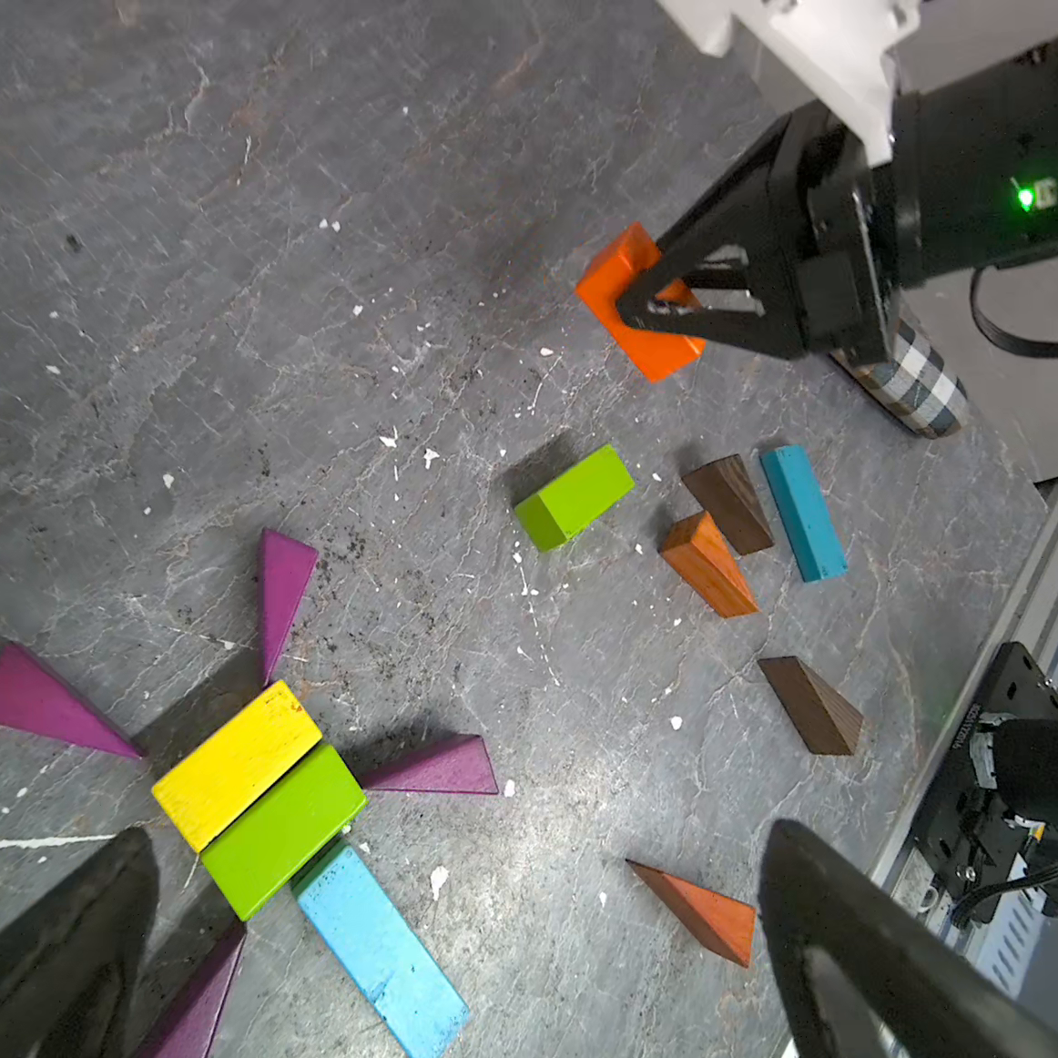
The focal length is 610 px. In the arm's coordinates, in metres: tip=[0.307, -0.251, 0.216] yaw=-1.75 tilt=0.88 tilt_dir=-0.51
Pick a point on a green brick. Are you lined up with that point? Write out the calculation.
Green brick: pixel (312, 802)
Going straight down, the gripper lands at: (308, 802)
Error right in the image ≈ 0.001 m
Error up in the image ≈ 0.000 m
Image right, in the arm's axes = (cos(yaw), sin(yaw)) = (cos(-1.75), sin(-1.75)) = (-0.178, -0.984)
Image up, in the arm's axes = (-sin(yaw), cos(yaw)) = (0.984, -0.178)
Move = error right × image right + error up × image up = 0.001 × (-0.178, -0.984) + 0.000 × (0.984, -0.178) = (0.000, -0.001) m
New position = tip + move = (0.307, -0.251) + (0.000, -0.001) = (0.307, -0.252) m
Length of the move = √(0.000² + (-0.001)²) = 0.001 m
Lined up (within 0.02 m)? 0.001 < 0.02, so yes
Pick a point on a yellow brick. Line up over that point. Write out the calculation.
Yellow brick: pixel (216, 783)
Going straight down, the gripper lands at: (308, 802)
Error right in the image ≈ -0.036 m
Error up in the image ≈ 0.008 m
Image right, in the arm's axes = (cos(yaw), sin(yaw)) = (cos(-1.75), sin(-1.75)) = (-0.178, -0.984)
Image up, in the arm's axes = (-sin(yaw), cos(yaw)) = (0.984, -0.178)
Move = error right × image right + error up × image up = -0.036 × (-0.178, -0.984) + 0.008 × (0.984, -0.178) = (0.014, 0.034) m
New position = tip + move = (0.307, -0.251) + (0.014, 0.034) = (0.321, -0.217) m
Length of the move = √(0.014² + 0.034²) = 0.037 m
Lined up before the move (within 0.02 m)? 0.037 ≥ 0.02, so no
